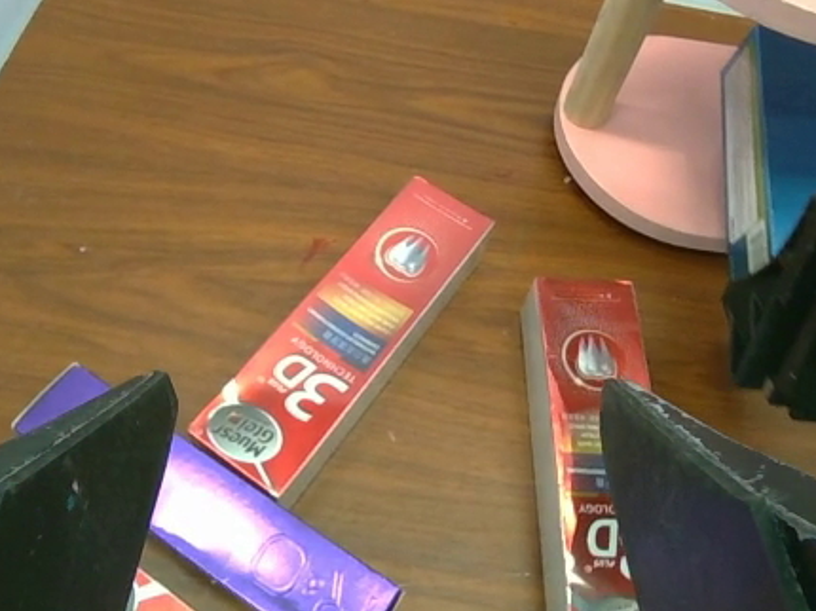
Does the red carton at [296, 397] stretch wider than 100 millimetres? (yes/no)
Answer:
No.
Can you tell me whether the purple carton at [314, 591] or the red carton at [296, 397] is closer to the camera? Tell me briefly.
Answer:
The purple carton, by the look of it.
